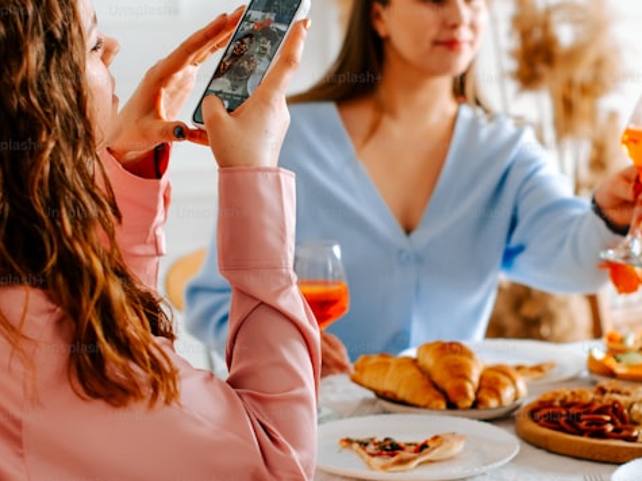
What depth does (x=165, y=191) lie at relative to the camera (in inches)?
62.9

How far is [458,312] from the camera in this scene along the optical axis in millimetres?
2673

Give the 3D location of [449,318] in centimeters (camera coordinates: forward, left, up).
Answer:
(267, -28, -17)

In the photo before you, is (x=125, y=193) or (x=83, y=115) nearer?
(x=83, y=115)

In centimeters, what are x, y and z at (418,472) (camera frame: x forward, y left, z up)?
(149, -12, -28)

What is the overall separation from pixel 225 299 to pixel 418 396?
68cm

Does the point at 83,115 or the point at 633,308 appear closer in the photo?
the point at 83,115

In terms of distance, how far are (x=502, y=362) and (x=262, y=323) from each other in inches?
36.8

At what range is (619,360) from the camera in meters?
1.95

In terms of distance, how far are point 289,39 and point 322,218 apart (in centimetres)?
135

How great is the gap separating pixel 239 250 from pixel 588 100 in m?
2.95

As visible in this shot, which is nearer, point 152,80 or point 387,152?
point 152,80

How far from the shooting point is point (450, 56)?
101 inches

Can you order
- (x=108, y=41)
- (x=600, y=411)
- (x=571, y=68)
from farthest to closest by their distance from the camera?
(x=571, y=68), (x=600, y=411), (x=108, y=41)

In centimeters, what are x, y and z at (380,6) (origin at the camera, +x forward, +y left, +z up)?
(269, -13, 51)

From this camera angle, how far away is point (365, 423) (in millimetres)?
1713

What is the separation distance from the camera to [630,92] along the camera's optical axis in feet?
13.7

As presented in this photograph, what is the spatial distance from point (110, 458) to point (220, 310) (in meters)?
1.24

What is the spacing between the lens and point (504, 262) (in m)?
2.73

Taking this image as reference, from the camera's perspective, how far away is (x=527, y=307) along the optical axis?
12.8ft

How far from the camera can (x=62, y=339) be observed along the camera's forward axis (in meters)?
1.13

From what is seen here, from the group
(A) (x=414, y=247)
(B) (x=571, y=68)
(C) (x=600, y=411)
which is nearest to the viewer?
(C) (x=600, y=411)

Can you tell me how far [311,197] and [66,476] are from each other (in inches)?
61.3
